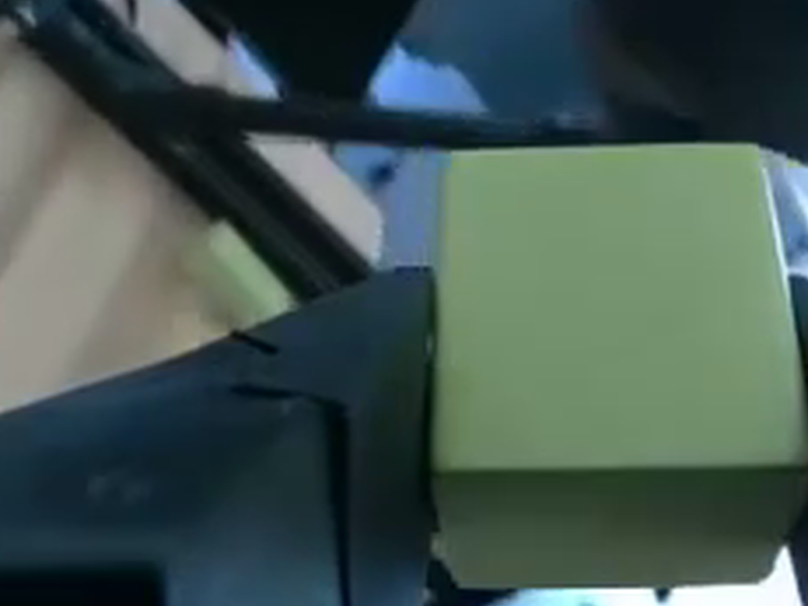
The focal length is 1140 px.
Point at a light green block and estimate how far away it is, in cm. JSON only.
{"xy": [624, 446], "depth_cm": 8.9}
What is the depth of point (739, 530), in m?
0.10
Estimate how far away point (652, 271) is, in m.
0.10
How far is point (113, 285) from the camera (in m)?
0.60
